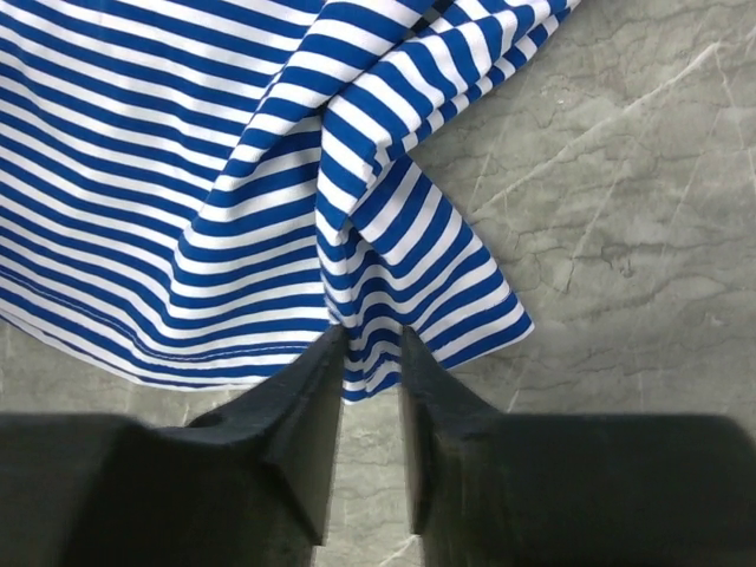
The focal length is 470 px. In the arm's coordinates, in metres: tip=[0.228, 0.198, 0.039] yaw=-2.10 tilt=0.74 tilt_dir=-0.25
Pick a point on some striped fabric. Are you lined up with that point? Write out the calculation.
Striped fabric: at (216, 197)
Going straight down, the gripper lands at: (382, 328)
Offset right in the image ≈ -0.055 m
Offset up in the image ≈ 0.044 m
Image right, in the arm's axes = (cos(yaw), sin(yaw)) = (cos(-2.10), sin(-2.10)) = (-0.505, -0.863)
Image up, in the arm's axes = (-sin(yaw), cos(yaw)) = (0.863, -0.505)
Move = offset right × image right + offset up × image up = -0.055 × (-0.505, -0.863) + 0.044 × (0.863, -0.505) = (0.066, 0.025) m
Goal = tip + move = (0.228, 0.198) + (0.066, 0.025) = (0.294, 0.223) m
Length of the move = √(0.066² + 0.025²) = 0.071 m
Lined up (within 0.02 m)? 0.071 ≥ 0.02, so no
